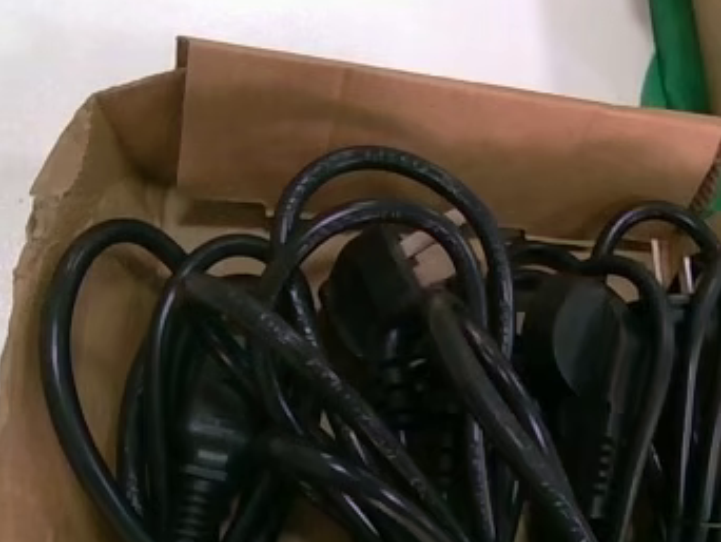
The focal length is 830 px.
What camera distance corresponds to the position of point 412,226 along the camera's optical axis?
0.239 meters

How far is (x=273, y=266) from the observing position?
0.223 meters

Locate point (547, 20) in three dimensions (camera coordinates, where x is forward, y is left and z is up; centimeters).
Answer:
(33.4, -7.7, 10.3)

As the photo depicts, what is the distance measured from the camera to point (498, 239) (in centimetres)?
23.2

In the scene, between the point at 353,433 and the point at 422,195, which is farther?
the point at 422,195

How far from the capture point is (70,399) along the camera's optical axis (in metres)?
0.200

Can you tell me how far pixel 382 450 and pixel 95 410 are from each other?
7.8 cm

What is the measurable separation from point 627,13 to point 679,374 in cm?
18.1

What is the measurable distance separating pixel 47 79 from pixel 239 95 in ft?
0.272

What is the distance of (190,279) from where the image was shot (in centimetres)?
22.7

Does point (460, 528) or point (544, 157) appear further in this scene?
point (544, 157)

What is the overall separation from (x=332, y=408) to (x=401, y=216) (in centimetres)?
6.4

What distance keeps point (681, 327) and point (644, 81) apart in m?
0.135

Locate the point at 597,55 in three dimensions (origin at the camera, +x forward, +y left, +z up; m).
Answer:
(0.331, -0.097, 0.089)

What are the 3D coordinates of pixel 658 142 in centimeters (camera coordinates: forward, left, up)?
(25.8, -9.6, 4.2)

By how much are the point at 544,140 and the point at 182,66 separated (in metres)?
0.108

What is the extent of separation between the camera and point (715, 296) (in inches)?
9.35

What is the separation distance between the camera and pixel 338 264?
250mm

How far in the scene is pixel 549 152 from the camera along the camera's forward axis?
0.257 meters

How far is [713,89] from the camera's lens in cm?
30.6

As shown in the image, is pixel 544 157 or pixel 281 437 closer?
pixel 281 437
